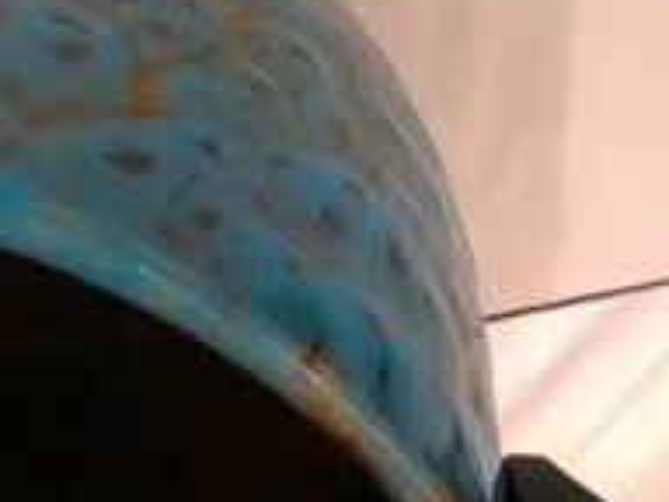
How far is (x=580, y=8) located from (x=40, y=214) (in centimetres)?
18.3

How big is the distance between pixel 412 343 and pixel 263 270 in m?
0.02

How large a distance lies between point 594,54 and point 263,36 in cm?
14.0

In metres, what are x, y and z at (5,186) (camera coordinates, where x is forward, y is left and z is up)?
(0.067, 0.019, 0.004)

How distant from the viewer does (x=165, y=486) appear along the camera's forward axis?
0.15 meters

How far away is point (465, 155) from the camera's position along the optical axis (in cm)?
24.3

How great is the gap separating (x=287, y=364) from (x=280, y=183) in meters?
0.02

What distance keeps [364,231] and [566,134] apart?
0.16m

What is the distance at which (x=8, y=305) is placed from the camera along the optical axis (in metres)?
0.16

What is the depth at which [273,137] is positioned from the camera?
9.1 cm

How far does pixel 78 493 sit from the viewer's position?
153 millimetres

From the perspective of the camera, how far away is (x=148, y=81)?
0.09 meters

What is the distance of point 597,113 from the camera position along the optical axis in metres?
0.24

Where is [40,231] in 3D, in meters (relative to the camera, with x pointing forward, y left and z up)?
(0.066, 0.017, 0.001)

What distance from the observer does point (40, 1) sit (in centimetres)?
9.2

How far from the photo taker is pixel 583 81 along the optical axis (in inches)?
9.38

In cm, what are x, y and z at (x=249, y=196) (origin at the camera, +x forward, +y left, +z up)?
(8.0, 0.6, 0.4)
